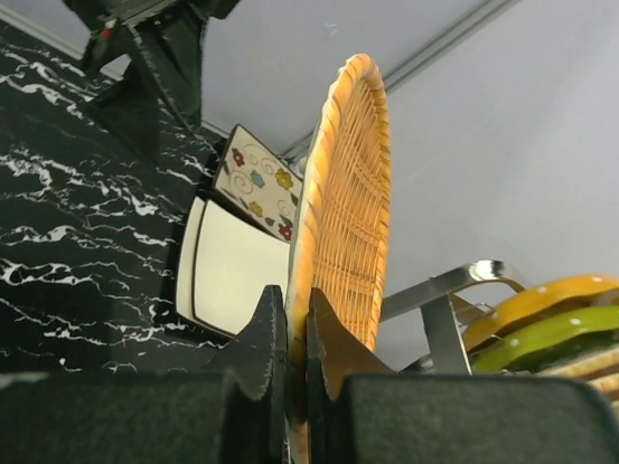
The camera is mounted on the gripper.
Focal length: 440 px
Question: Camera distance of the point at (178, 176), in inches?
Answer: roughly 29.1 in

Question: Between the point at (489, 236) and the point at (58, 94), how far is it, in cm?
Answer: roughly 68.9 cm

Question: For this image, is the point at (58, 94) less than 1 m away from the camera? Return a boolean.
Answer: true

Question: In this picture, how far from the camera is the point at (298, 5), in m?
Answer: roughly 0.761 m

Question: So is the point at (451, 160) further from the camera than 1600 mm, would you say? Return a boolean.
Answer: false

